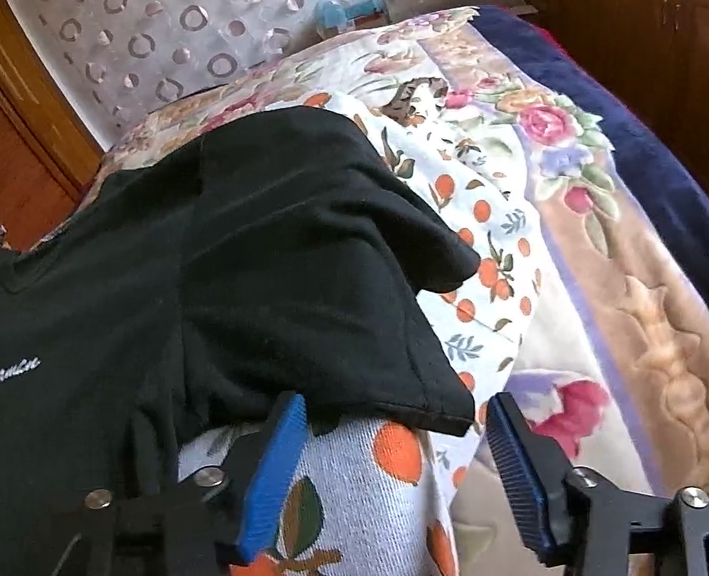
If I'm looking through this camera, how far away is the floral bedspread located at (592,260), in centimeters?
41.3 cm.
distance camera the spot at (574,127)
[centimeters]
56.8 cm.
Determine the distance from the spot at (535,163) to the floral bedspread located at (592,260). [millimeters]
200 mm.
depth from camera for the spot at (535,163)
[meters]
0.540 m.
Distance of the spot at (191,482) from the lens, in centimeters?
7.1 cm.
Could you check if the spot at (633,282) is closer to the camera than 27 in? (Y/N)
Y.
